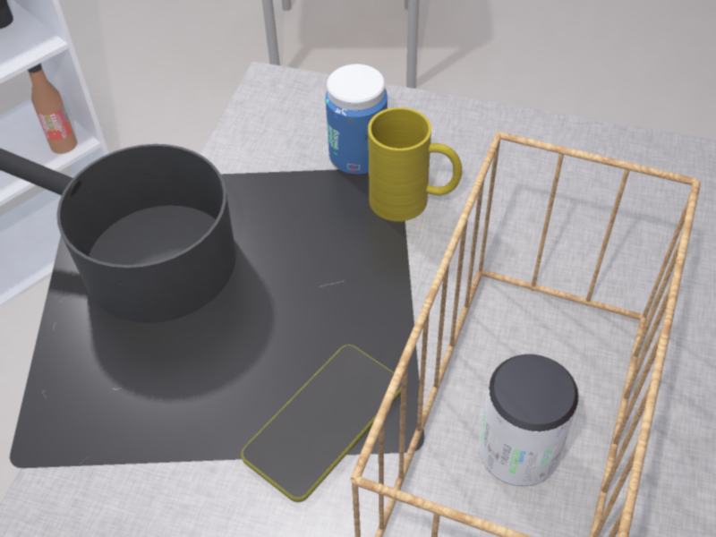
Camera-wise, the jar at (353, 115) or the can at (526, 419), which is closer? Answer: the can
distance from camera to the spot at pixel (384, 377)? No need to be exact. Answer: roughly 864 mm
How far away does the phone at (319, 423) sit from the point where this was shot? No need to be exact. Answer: roughly 833 mm
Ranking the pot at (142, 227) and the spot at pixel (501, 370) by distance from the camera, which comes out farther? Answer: the pot at (142, 227)
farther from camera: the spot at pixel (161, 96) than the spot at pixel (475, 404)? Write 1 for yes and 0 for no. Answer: 1
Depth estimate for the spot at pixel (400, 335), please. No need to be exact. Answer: roughly 904 mm
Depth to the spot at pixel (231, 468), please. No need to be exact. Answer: roughly 816 mm
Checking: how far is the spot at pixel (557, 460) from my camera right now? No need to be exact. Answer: roughly 783 mm
